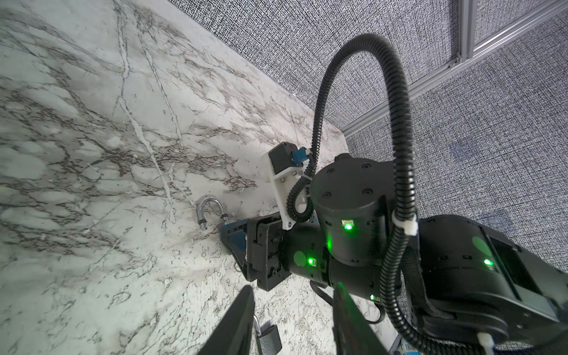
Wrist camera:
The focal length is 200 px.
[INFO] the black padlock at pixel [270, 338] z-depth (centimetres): 27
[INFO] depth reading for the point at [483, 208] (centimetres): 62
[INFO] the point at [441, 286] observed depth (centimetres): 14
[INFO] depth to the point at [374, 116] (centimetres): 86
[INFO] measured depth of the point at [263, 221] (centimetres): 22
